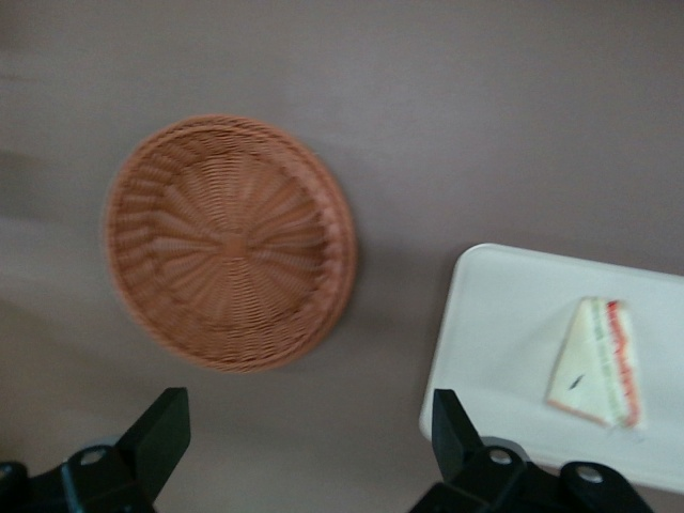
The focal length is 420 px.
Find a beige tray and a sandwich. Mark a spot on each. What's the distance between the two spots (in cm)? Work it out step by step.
Beige tray: at (502, 321), depth ≈ 49.9 cm
Sandwich: at (599, 363), depth ≈ 47.0 cm
Offset in the image plane ≈ 10.9 cm
Depth offset = 49.9 - 47.0 = 2.9 cm
Total distance = √(offset in the image plane² + depth offset²) = √(10.9² + 2.9²) = 11.3 cm
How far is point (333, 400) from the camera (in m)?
0.543
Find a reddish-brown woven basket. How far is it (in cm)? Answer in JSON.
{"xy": [230, 241], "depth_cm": 50.4}
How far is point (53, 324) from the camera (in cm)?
56.4
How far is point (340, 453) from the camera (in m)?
0.558
